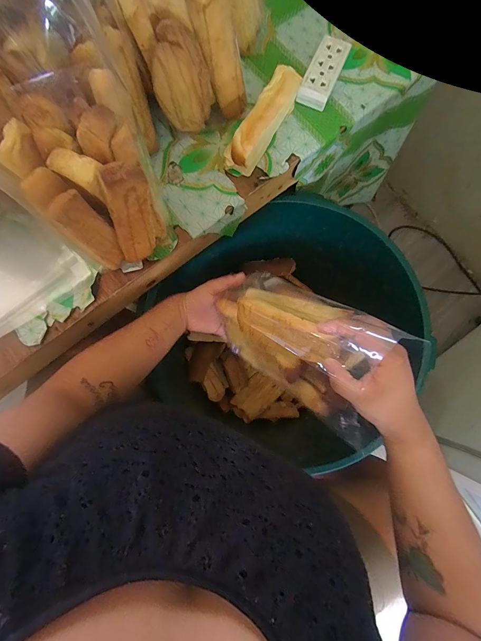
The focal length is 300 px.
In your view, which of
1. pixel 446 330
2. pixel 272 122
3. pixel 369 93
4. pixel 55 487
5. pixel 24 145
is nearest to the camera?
pixel 55 487

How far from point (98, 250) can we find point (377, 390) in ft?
1.058

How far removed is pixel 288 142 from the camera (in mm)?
427

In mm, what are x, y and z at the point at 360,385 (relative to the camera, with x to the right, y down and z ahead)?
(107, 58, 271)

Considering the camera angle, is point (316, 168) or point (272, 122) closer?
point (272, 122)

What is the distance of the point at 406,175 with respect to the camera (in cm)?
100.2

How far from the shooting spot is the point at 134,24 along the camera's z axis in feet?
0.959

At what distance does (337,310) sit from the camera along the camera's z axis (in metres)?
0.325

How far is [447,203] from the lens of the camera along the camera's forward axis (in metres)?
0.966

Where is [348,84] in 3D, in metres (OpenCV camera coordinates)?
(0.159, -0.347, 0.447)

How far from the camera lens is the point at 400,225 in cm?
110.3

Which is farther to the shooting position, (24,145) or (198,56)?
(198,56)

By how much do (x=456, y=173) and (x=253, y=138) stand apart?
0.830 meters

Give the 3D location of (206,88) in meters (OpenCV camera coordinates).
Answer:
(-0.042, -0.286, 0.375)

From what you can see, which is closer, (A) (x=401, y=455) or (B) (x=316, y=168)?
(A) (x=401, y=455)

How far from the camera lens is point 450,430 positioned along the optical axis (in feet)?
1.945

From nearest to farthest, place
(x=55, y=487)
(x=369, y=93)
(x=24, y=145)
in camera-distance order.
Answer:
1. (x=55, y=487)
2. (x=24, y=145)
3. (x=369, y=93)

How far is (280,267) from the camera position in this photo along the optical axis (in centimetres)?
71.3

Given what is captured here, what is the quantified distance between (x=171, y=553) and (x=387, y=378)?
0.208 meters

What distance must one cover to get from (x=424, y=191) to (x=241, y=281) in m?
0.916

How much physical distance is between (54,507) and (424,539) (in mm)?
301

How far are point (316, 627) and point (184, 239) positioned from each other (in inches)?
14.99

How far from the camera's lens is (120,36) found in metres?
0.298
